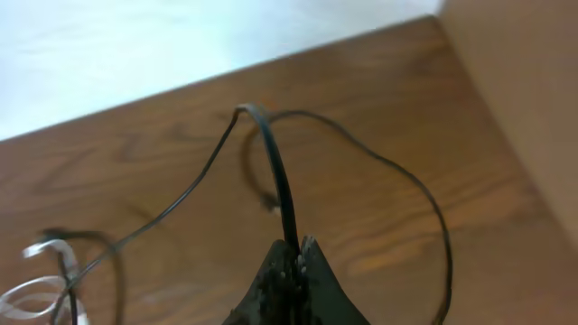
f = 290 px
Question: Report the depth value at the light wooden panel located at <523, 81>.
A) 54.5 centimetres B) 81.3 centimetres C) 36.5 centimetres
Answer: C

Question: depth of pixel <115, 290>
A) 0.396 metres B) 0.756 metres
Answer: A

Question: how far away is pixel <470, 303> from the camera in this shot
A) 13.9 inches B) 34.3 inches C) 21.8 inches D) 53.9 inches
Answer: A

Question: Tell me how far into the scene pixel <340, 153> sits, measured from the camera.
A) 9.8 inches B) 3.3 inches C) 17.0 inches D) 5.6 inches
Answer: C

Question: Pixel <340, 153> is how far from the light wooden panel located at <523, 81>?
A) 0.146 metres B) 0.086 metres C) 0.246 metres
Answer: C

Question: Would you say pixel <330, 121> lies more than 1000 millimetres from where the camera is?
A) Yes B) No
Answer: B

